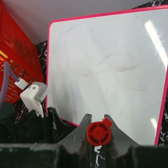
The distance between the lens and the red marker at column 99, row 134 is 9.3cm.
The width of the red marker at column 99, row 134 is 1.3cm.
